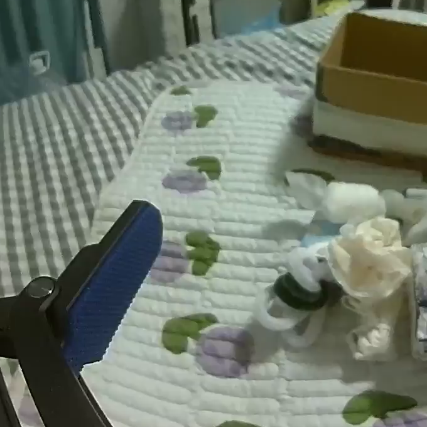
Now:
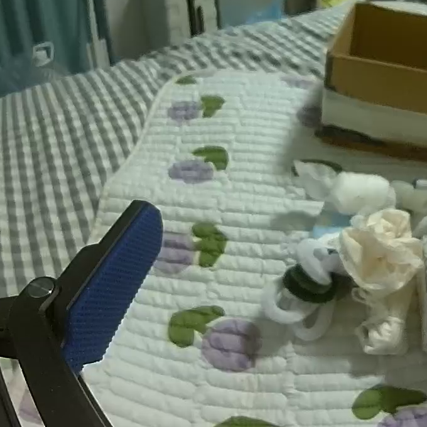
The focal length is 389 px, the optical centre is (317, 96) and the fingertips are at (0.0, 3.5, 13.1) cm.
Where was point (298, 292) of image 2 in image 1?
[289, 300]
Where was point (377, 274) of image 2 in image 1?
[366, 283]
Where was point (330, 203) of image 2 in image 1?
[321, 212]
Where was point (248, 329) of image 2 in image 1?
[241, 336]
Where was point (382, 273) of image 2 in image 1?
[371, 281]
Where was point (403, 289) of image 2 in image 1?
[392, 297]
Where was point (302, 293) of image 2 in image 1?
[294, 301]
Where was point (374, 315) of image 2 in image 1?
[364, 323]
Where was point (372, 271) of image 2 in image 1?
[361, 280]
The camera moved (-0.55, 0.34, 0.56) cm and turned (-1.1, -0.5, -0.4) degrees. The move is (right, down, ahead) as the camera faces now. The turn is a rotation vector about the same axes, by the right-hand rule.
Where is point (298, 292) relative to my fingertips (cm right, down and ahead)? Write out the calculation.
Match in image 1: (289, 300)
Lens distortion: too large to triangulate
Depth by eye ~ 25.2 cm
Right of the camera ~ -1.3 cm
Down from the camera ~ 14.0 cm
From the fingertips = (right, down, depth) - fingertips = (-1.3, 14.0, 25.2) - (0.0, 3.5, 13.1) = (-1.3, 10.5, 12.1) cm
Would the fingertips close on that exact spot? no
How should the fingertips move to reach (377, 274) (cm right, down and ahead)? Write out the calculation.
Match in image 1: (366, 283)
Lens distortion: too large to triangulate
Depth by eye ~ 23.9 cm
Right of the camera ~ 4.0 cm
Down from the camera ~ 12.0 cm
From the fingertips = (right, down, depth) - fingertips = (4.0, 12.0, 23.9) - (0.0, 3.5, 13.1) = (4.0, 8.5, 10.8) cm
Would the fingertips close on that exact spot? no
